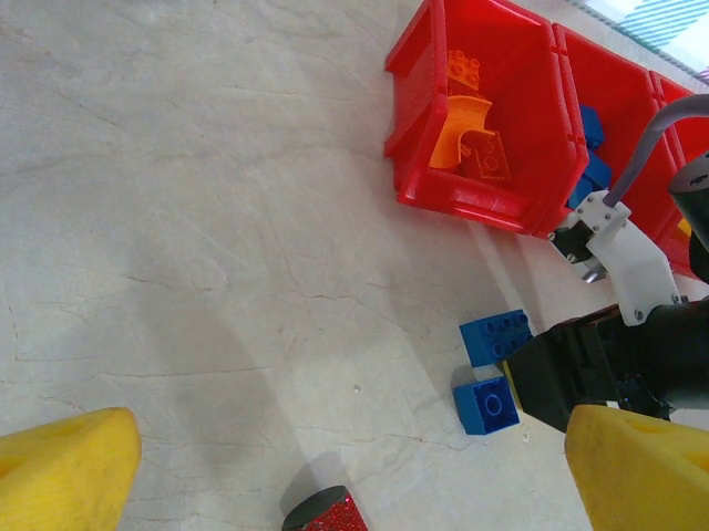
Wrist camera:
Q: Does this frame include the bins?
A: yes
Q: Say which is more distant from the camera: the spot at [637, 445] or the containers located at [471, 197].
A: containers located at [471, 197]
